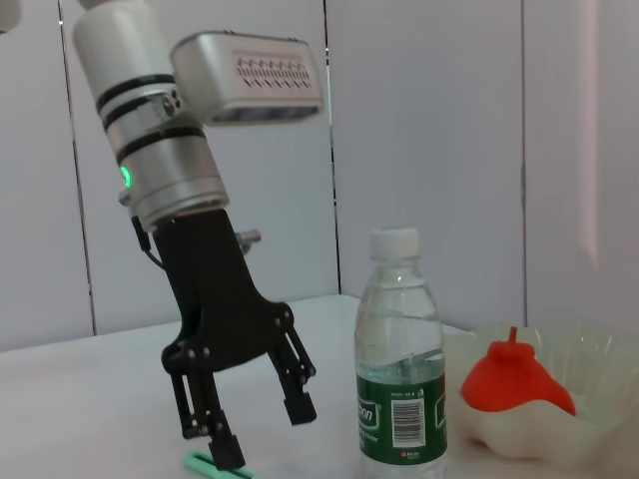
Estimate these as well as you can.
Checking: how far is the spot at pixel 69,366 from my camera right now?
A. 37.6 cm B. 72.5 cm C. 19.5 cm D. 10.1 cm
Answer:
B.
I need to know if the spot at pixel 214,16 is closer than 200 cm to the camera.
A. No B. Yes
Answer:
B.
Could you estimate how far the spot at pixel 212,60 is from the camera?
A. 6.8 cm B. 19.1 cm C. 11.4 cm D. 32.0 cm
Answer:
D.
